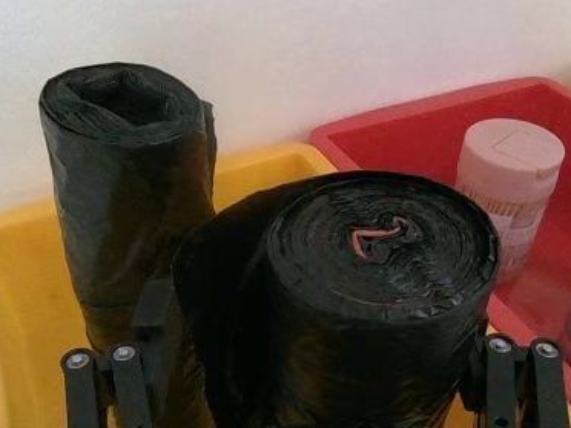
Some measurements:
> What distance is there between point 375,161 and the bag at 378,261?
24.4 centimeters
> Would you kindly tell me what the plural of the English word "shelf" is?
Shelves
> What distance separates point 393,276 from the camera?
12.9 centimeters
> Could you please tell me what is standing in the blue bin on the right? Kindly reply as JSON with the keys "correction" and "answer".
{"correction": "The bin on the right is red, not blue.", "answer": "A pale pinkish container with a round lid"}
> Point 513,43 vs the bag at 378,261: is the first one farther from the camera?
Yes
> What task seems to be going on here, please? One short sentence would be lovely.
A gripper seems to be picking up or placing a roll of black plastic bags.
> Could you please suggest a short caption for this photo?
Black plastic rolls and colourful bins
